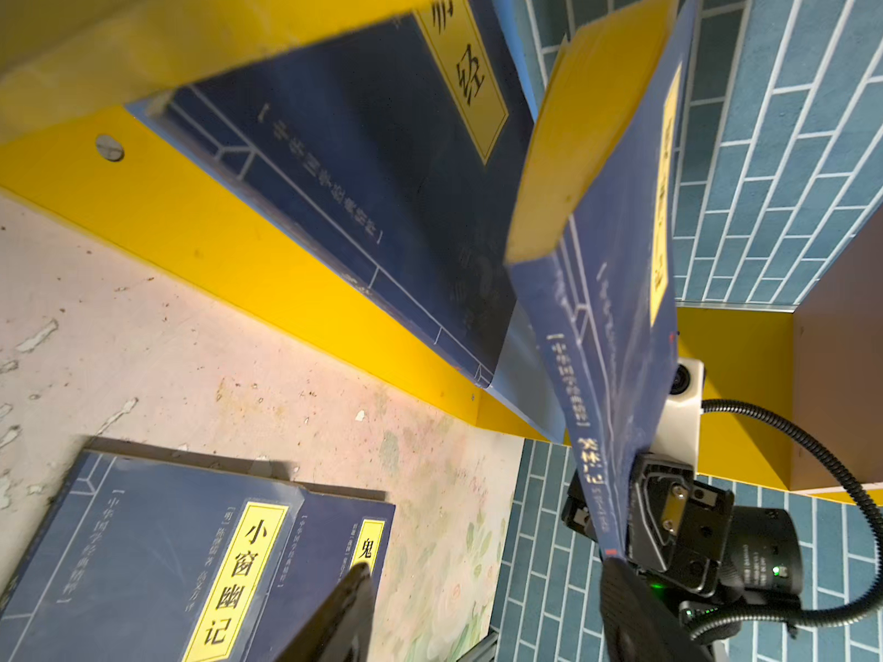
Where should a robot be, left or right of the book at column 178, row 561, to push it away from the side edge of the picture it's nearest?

Left

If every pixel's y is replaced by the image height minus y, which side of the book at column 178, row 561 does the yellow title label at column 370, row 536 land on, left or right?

Right

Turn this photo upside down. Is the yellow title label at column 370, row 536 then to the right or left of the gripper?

Right

